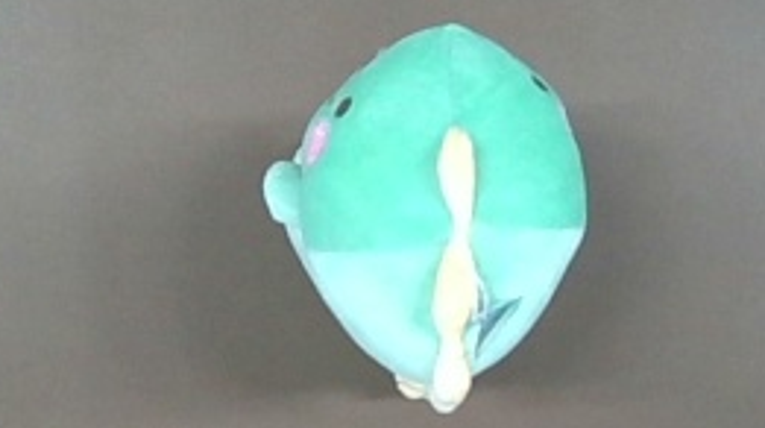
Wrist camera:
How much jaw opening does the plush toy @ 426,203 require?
4.4 in
